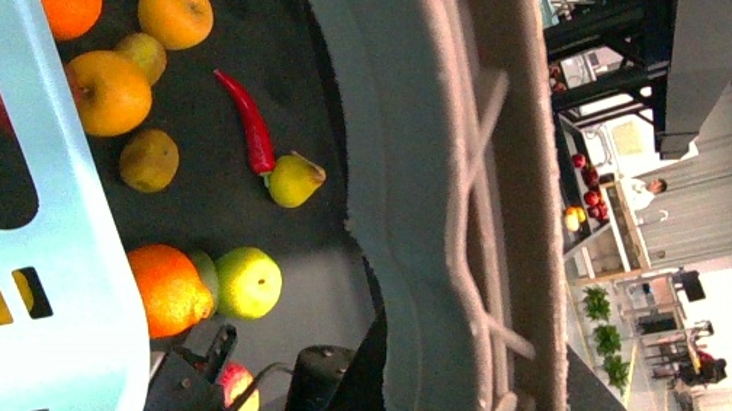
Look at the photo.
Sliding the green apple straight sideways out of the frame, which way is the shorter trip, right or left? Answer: left
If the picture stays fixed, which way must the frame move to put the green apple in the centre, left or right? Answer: left
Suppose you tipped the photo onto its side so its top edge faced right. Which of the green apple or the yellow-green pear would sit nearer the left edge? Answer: the green apple
